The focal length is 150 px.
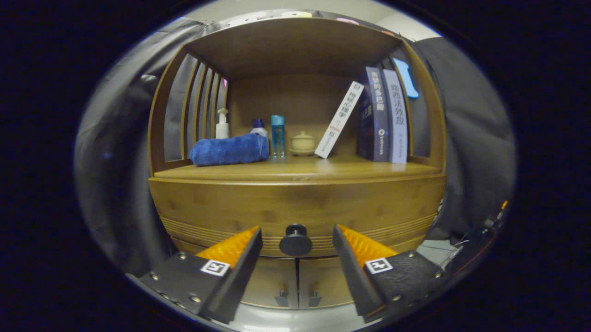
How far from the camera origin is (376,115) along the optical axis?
28.0 centimetres

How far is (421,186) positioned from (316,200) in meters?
0.18

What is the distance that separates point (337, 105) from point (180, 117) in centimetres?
66.3

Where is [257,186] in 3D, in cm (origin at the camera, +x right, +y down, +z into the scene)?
(-4.9, 2.0, 18.0)

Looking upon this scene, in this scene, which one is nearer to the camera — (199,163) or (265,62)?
(199,163)

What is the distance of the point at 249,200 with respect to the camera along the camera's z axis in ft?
0.60

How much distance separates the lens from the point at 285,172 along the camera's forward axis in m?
0.20

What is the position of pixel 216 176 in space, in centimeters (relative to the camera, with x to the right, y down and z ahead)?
(-11.1, 0.7, 18.5)

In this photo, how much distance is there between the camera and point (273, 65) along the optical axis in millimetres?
390

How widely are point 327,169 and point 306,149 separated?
0.725ft

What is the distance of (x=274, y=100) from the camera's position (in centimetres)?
48.9

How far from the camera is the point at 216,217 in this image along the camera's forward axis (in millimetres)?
187

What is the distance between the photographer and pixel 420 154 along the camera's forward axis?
2.002 feet

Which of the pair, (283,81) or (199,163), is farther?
(283,81)

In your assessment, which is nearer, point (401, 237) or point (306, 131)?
point (401, 237)

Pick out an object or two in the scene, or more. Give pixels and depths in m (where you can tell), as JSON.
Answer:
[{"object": "drawer knob", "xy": [295, 240]}, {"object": "blue towel", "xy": [229, 150], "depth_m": 0.276}, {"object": "bench", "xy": [295, 171], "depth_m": 0.202}]

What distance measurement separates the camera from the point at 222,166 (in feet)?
0.85

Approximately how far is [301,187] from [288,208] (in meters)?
0.03
